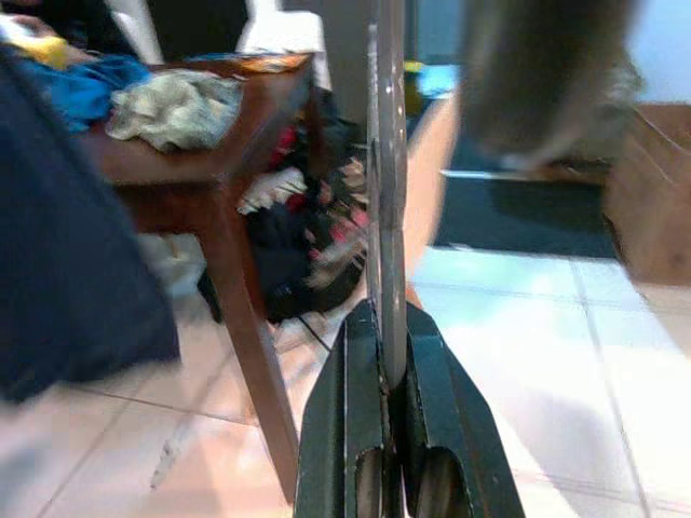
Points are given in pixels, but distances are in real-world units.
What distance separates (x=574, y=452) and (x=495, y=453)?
0.988m

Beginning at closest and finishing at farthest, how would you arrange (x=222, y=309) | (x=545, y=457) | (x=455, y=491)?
1. (x=455, y=491)
2. (x=222, y=309)
3. (x=545, y=457)

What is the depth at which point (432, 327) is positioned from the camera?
0.085 meters

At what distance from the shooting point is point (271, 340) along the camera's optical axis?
68.5 cm

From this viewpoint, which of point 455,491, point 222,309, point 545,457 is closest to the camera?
point 455,491

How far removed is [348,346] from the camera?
8.0 cm

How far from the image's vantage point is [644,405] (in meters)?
0.933

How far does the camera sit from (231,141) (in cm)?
52.0

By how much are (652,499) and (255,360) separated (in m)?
0.748

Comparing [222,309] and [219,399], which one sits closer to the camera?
[222,309]

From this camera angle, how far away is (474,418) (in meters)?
0.070

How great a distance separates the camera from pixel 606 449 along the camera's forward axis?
870 millimetres

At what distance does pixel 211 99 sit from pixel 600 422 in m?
0.958

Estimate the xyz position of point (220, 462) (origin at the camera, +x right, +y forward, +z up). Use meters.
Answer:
(-0.264, 0.957, -0.447)

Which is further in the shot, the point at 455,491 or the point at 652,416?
the point at 652,416

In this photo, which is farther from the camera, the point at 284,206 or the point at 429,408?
the point at 284,206

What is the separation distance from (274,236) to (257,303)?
26.6 centimetres

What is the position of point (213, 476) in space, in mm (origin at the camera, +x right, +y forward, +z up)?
(-273, 931, -465)

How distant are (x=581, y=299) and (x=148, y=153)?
3.731 ft

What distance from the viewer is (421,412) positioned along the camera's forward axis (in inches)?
2.74

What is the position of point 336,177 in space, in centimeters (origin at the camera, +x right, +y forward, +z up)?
(-1.4, 86.4, 15.0)

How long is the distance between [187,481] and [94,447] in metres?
0.280

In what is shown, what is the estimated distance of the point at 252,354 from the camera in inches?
25.40
